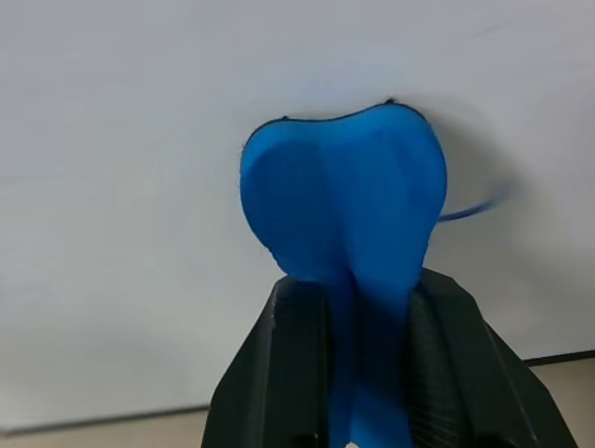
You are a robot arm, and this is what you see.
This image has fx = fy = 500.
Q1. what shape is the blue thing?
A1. It has two rounded lobes at the top with a shallow dip between them, and narrows lower down.

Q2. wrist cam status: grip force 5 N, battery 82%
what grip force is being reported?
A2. The reported grip force is 5 N.

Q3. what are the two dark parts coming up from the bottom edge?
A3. gripper fingers

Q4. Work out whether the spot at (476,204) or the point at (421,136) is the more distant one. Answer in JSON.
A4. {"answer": "spot at (476,204)"}

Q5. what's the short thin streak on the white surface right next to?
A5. the big blue piece

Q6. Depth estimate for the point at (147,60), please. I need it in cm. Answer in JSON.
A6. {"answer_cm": 8.2}

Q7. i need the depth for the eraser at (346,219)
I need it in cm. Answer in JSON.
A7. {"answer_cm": 8.2}

